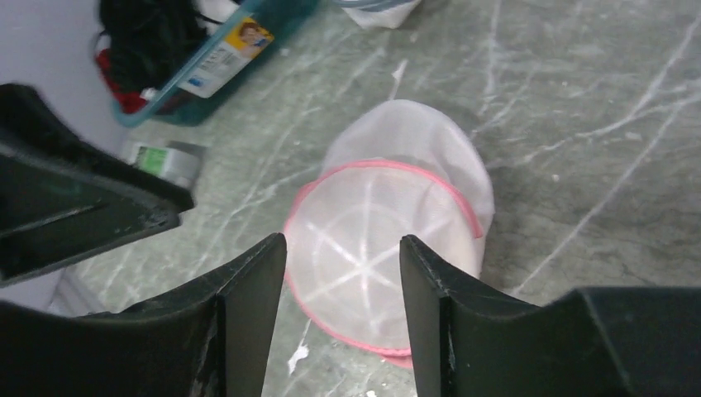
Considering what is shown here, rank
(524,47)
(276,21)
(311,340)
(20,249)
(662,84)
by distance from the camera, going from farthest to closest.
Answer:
(276,21) → (311,340) → (524,47) → (662,84) → (20,249)

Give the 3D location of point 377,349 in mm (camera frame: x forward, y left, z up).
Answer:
(278, -16, -119)

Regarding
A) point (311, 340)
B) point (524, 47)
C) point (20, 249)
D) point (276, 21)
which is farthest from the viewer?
point (276, 21)

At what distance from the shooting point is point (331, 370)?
321 millimetres

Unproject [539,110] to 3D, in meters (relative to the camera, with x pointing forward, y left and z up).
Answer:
(0.279, -0.143, 0.068)

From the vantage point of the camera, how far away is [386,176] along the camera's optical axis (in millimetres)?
278

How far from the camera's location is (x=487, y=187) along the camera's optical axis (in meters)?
0.256

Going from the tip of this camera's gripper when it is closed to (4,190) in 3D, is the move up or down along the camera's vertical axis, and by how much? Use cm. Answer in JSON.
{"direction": "up", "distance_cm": 2.2}

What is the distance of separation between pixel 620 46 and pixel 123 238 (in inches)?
13.87

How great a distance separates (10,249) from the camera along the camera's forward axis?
0.173m

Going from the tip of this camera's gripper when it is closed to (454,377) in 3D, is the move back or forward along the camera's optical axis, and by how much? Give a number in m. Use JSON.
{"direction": "back", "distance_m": 0.079}

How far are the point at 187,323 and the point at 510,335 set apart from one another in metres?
0.054

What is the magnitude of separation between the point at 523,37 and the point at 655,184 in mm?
153

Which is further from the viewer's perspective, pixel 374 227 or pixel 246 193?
pixel 246 193

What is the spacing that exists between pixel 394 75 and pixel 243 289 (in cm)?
30.9

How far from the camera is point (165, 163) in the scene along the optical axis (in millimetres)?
465

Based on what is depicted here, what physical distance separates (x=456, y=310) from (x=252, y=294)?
0.060 m

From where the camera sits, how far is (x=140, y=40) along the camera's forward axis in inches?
17.55

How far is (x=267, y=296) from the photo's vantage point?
12.1cm

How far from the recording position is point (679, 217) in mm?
221

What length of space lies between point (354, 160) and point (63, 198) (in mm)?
199

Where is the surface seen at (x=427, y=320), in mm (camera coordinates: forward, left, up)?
(93, -18, -32)

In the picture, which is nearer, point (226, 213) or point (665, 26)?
point (665, 26)

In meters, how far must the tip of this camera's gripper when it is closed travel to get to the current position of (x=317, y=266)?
0.138

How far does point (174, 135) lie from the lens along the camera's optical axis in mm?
549

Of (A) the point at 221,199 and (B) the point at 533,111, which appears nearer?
(B) the point at 533,111

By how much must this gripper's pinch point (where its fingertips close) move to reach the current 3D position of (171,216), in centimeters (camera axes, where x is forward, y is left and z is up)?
(5.2, 9.9, 0.8)
